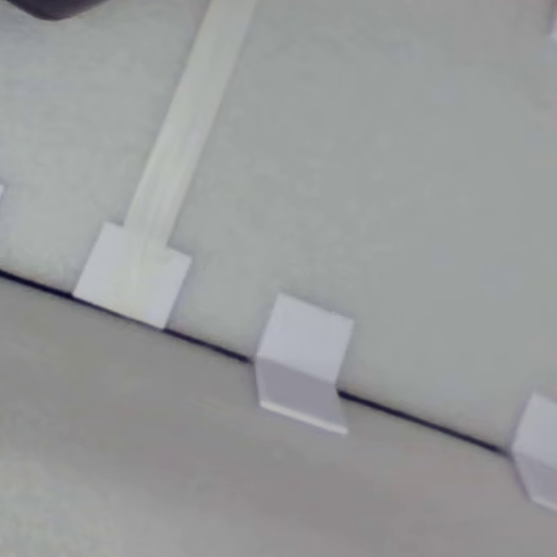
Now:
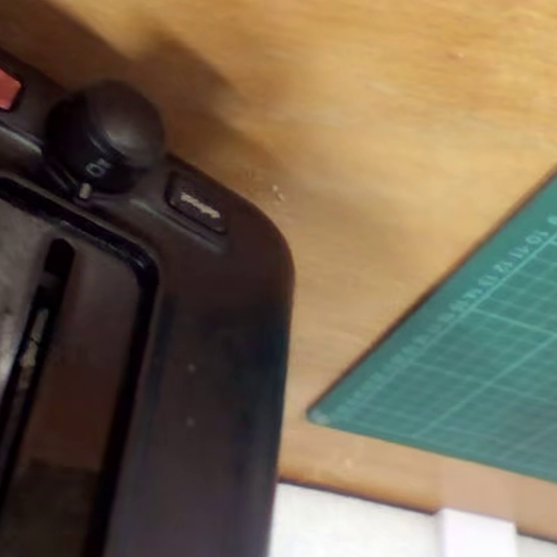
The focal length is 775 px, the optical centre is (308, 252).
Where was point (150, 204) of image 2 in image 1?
out of view
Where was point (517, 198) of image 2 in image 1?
out of view
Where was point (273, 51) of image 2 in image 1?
out of view
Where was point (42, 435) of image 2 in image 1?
out of view
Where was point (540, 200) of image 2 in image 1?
out of view
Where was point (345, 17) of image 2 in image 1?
out of view
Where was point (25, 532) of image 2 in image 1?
out of view
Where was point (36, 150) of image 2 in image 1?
out of view
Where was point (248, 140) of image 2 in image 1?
out of view
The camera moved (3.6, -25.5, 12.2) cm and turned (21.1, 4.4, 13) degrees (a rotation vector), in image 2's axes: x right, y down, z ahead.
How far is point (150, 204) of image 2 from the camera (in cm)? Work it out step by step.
Match in image 1: out of view, so can't triangulate
Depth ≈ 30.6 cm
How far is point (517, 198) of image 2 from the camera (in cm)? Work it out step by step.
Match in image 1: out of view, so can't triangulate
Depth ≈ 38.8 cm
